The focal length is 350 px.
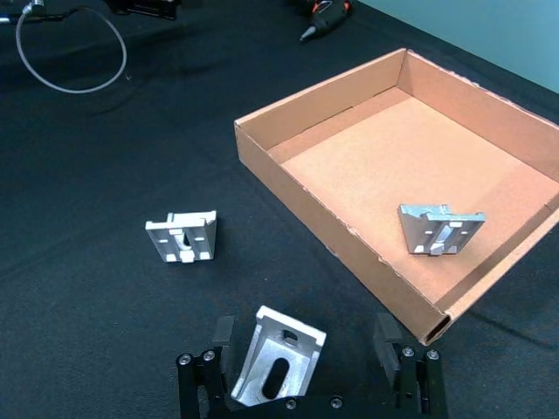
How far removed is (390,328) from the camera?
149mm

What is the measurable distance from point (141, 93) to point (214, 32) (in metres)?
0.153

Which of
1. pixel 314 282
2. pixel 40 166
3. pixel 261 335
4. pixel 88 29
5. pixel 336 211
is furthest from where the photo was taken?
pixel 88 29

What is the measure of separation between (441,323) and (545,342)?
78 millimetres

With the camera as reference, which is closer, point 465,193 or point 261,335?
point 261,335

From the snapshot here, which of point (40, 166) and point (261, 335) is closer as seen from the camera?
point (261, 335)

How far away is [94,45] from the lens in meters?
0.422

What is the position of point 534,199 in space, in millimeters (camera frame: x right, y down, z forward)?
(203, -9, 270)

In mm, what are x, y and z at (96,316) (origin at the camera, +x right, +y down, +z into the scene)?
(-112, 66, 210)

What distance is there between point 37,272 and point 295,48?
0.358 m

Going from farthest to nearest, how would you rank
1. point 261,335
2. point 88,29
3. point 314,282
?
point 88,29 → point 314,282 → point 261,335

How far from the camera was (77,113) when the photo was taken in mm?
339

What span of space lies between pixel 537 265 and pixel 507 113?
133 millimetres

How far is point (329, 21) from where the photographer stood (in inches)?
17.18

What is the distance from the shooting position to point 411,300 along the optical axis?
0.186 m

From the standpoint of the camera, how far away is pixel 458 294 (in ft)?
0.705

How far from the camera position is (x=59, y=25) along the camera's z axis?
0.452 meters

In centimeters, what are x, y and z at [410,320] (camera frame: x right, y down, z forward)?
(7.6, 6.4, 19.8)

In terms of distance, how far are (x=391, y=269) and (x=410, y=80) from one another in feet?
0.793

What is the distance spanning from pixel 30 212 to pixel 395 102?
339 mm

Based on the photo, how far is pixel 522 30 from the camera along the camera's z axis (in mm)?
385

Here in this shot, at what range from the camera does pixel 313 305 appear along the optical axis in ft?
0.707

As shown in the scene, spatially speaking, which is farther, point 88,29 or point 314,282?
point 88,29
